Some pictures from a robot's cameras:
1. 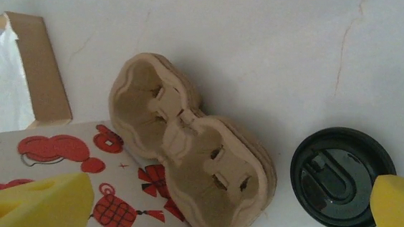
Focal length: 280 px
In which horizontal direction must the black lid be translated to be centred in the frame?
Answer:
Left
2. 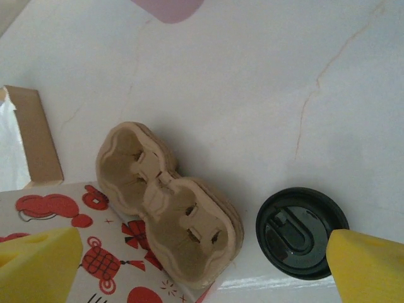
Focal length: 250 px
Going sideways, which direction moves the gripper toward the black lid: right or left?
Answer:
Right
